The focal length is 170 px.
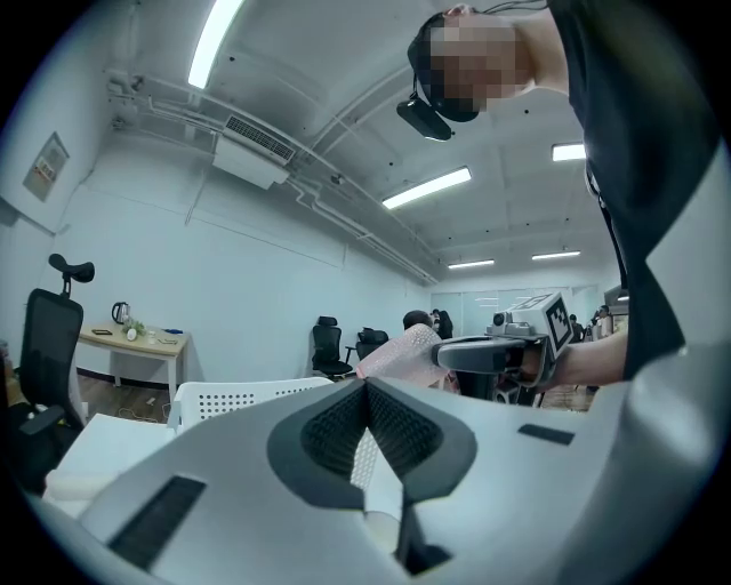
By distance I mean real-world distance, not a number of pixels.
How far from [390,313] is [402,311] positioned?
0.63m

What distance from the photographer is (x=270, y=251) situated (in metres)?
2.44

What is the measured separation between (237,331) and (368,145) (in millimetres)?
3350

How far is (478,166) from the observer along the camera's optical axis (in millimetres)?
2211

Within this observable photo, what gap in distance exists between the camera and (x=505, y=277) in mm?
4488

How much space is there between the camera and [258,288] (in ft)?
7.57

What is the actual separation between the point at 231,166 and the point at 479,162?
3697mm

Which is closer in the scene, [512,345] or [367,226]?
[512,345]

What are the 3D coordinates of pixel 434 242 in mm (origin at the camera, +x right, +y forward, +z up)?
(2136, 4973, 1508)

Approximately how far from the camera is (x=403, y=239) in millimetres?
4580

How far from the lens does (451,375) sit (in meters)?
0.20

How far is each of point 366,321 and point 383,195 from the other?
9.022 feet

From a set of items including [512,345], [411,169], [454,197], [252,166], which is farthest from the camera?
[454,197]

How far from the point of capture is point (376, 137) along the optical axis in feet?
6.64

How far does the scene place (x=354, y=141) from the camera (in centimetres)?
209.9

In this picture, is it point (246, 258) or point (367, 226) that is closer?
point (246, 258)

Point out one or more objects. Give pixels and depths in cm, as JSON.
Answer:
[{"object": "pink container", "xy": [401, 349], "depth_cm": 20.3}, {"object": "white basket", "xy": [235, 401], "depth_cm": 30.1}]

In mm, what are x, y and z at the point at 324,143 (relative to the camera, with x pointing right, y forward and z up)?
(-582, 2013, 2160)
